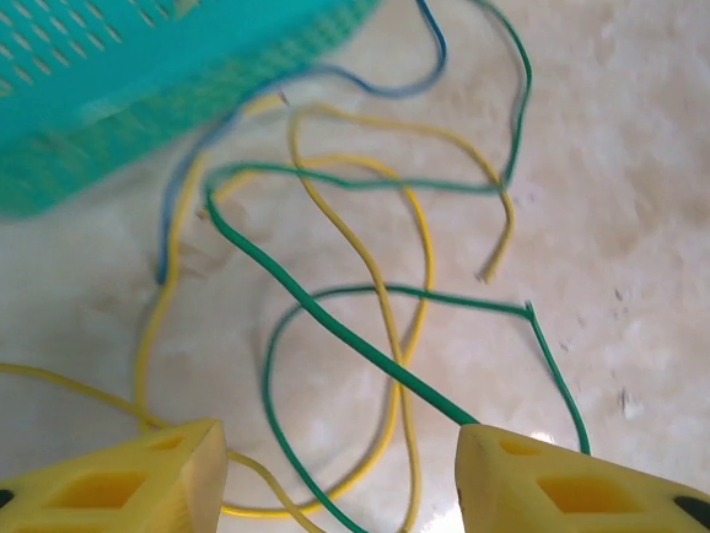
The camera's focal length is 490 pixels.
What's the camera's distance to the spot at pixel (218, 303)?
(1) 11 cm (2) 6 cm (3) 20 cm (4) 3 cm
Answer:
(3) 20 cm
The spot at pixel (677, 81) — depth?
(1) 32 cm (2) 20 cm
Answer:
(1) 32 cm
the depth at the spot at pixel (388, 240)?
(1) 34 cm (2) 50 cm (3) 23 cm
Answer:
(3) 23 cm
